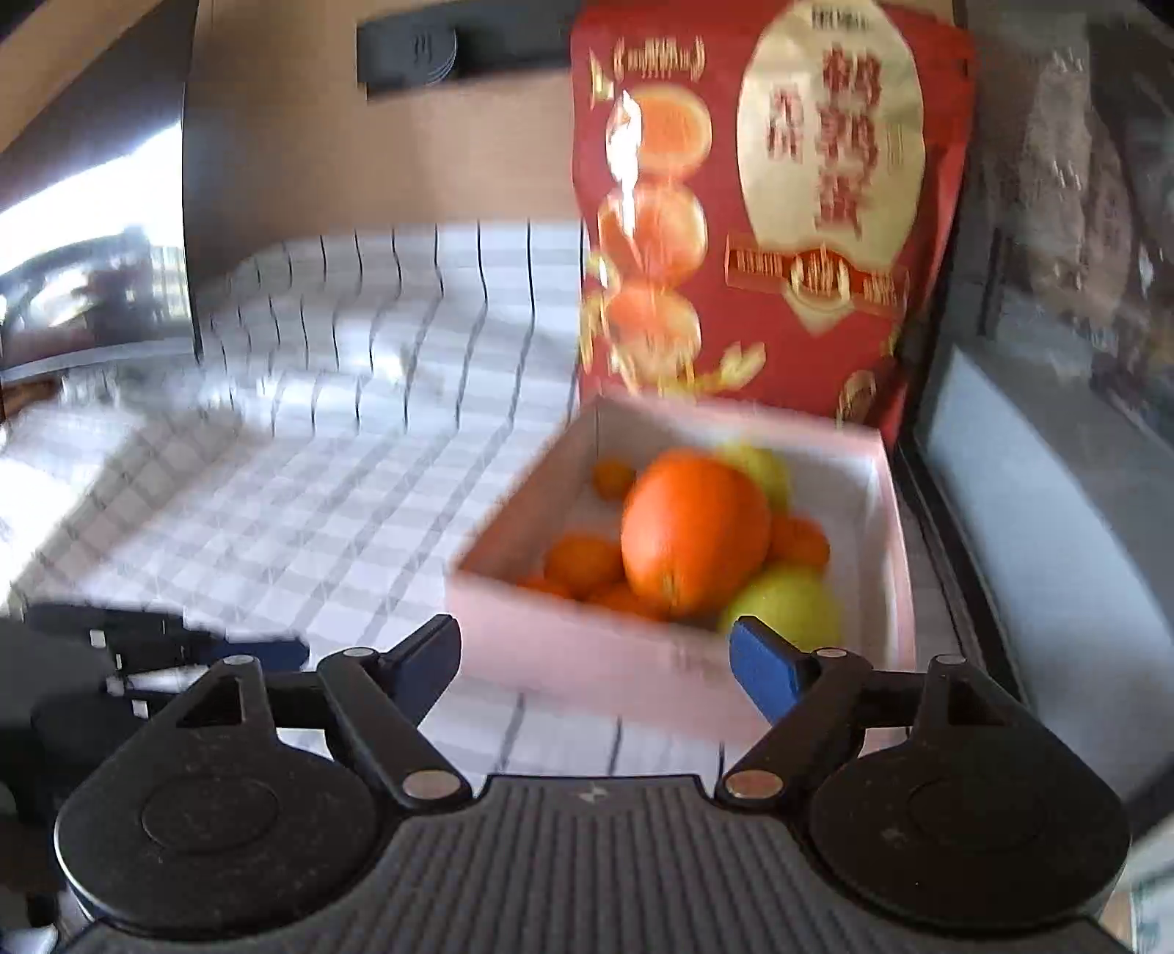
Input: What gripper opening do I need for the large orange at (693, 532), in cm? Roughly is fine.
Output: 7 centimetres.
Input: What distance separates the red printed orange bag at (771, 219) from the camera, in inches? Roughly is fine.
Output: 11 inches.
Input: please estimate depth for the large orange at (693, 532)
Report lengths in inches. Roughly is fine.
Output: 9 inches.
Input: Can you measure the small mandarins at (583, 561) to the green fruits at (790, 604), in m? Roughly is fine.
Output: 0.10 metres.
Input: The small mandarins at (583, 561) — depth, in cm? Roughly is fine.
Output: 27 centimetres.
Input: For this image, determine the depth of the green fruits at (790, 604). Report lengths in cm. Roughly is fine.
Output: 22 centimetres.
